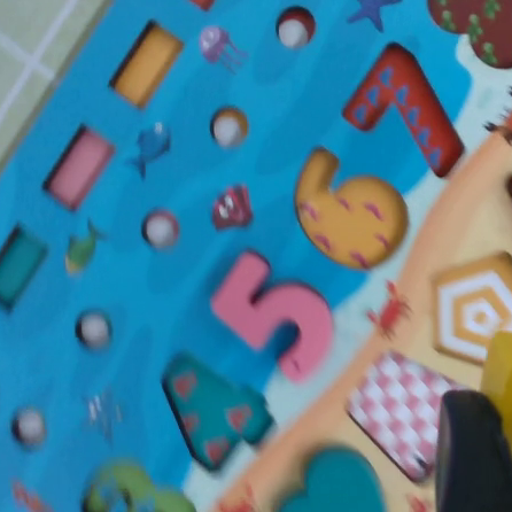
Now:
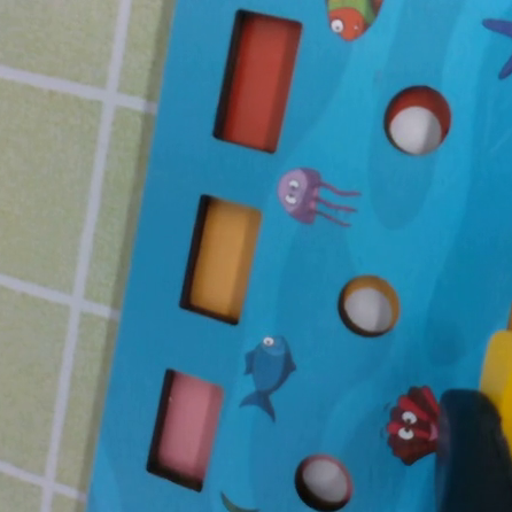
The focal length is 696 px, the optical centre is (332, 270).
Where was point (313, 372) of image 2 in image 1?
[180, 155]
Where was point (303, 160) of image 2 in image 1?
[223, 23]
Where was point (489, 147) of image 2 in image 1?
[329, 58]
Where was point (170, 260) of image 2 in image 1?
[113, 53]
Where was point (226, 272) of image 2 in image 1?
[146, 76]
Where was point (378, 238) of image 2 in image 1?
[249, 87]
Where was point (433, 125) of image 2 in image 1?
[304, 35]
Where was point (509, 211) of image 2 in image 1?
[326, 99]
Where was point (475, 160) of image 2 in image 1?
[319, 63]
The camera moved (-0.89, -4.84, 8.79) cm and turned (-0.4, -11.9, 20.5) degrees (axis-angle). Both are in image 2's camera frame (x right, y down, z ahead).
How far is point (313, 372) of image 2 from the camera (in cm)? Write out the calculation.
In image 1: (180, 155)
Lens distortion: small
Without the rotation = (180, 155) rotated by (0.4, 11.9, -20.5) degrees = (293, 187)
Shift in y = 187 − 372 = -185 px
Pixels from centre = 187 − 270 = -83 px
Depth = (focal length × move down − pixels from centre × move ahead) ÷ shift = (696 × (-4.84) − (-83) × 8.79) ÷ (-185) = (-3368.64 − (-729.57)) ÷ (-185) = -2639.07 ÷ (-185) = 14.3 cm
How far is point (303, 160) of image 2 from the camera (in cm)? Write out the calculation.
In image 1: (223, 23)
Lens distortion: small
Without the rotation = (223, 23) rotated by (0.4, 11.9, -20.5) degrees = (287, 51)
Shift in y = 51 − 160 = -109 px
Pixels from centre = 51 − 270 = -219 px
Depth = (focal length × move down − pixels from centre × move ahead) ÷ shift = (696 × (-4.84) − (-219) × 8.79) ÷ (-109) = (-3368.64 − (-1925.01)) ÷ (-109) = -1443.63 ÷ (-109) = 13.2 cm
